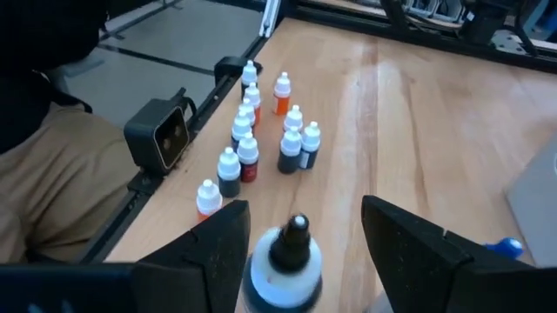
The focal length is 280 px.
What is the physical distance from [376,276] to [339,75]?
29.7 centimetres

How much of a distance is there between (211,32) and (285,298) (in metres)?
2.695

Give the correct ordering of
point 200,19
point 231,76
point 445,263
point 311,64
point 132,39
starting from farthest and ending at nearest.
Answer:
point 200,19 > point 132,39 > point 311,64 > point 231,76 > point 445,263

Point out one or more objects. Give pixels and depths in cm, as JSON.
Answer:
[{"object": "dark bottle", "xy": [283, 262], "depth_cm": 9.9}]

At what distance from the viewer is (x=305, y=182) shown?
0.260 meters

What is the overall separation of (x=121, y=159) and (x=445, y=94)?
0.555 metres

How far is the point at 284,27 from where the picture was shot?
0.521 m

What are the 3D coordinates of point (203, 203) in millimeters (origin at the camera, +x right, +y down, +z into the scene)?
(-52, 31, 192)

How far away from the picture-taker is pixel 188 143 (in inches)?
10.81

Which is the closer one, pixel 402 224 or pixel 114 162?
pixel 402 224

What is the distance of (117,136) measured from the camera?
54.0cm

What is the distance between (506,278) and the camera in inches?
1.84

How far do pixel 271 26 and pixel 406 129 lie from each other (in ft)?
0.969

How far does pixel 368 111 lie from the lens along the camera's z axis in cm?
35.6

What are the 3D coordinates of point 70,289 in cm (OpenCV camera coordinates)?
(-2.7, 1.7, 3.6)

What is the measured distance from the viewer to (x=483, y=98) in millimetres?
415

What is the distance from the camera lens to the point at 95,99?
1.551 meters

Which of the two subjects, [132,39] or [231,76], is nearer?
[231,76]
